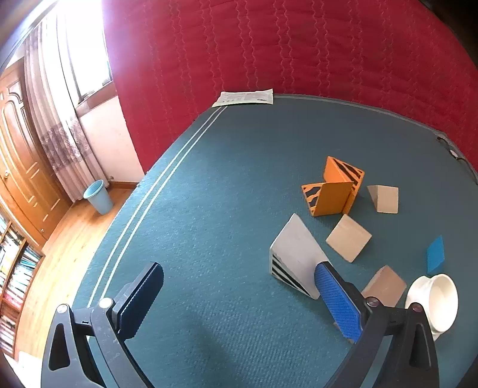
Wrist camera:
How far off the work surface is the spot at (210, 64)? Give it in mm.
106

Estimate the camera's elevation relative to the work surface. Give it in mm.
130

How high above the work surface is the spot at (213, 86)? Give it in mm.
33

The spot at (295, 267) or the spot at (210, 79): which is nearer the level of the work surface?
spot at (295, 267)

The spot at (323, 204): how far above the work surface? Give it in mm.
17

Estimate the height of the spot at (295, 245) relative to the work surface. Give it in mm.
33

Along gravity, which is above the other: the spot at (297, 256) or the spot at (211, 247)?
spot at (297, 256)

